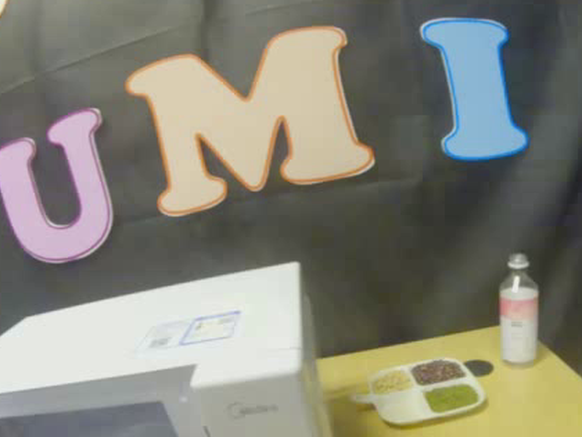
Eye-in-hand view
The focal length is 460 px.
**Tell me the distance from the viewpoint to the surface at [118, 301]. Measure in inches. Digits only.**
21.3

**What depth does the camera see the surface at [162, 63] at, in inches? Digits only.**
27.7

**What's the z-distance of the surface at [324, 225] from the camera, in inches? Digits only.**
28.7

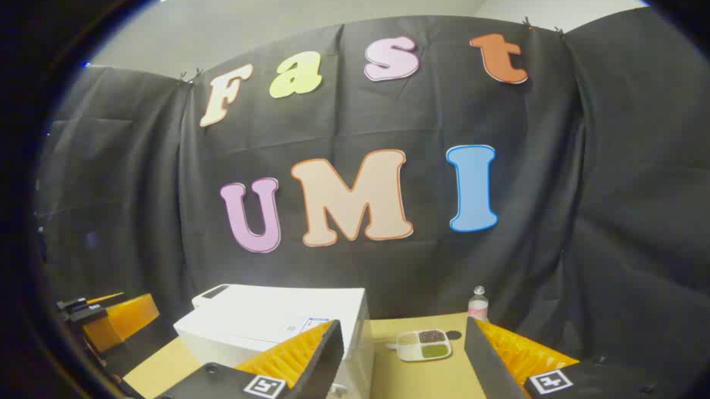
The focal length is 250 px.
**Tell me the distance from the viewpoint to the surface at [285, 203]. Measure in inches. Digits only.**
31.7

**What depth does the camera see the surface at [327, 52] at, in inches? Digits only.**
29.4

**What's the z-distance of the surface at [227, 162] from the camera, in inches? Digits only.**
33.7

